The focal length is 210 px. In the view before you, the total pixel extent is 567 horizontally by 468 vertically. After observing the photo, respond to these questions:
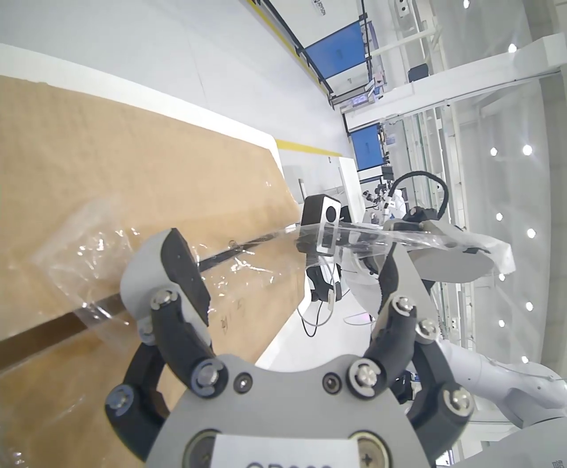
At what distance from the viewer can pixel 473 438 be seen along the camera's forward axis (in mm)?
4978

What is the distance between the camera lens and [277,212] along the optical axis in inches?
10.57

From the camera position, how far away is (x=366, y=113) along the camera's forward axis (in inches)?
250.70

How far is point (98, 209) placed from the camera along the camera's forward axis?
105mm

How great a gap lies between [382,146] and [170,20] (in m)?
7.122

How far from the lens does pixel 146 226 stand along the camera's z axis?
4.96 inches

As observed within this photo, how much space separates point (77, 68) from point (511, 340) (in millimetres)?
10421

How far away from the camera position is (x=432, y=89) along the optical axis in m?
5.534

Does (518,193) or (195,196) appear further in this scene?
(518,193)

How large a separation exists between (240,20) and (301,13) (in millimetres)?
1216

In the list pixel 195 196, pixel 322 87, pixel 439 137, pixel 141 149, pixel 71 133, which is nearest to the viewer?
pixel 71 133

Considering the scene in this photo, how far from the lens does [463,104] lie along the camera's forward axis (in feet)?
21.560

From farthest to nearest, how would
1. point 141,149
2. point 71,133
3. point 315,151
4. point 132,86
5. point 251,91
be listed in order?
point 315,151 > point 251,91 > point 132,86 > point 141,149 > point 71,133

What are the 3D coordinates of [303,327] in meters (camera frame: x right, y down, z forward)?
(0.134, 0.952, 2.133)

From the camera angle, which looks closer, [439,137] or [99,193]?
[99,193]

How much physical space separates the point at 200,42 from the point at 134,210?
176.2 centimetres

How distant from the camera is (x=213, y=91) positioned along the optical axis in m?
1.341

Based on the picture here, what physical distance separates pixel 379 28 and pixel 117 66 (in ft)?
25.280

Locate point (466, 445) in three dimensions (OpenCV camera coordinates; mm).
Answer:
(4808, 5798, 5016)

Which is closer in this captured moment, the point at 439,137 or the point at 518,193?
the point at 518,193

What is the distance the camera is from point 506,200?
20.931 ft

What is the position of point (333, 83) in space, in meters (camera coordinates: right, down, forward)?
(0.980, -3.441, 4.738)

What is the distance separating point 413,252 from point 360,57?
5.031 m
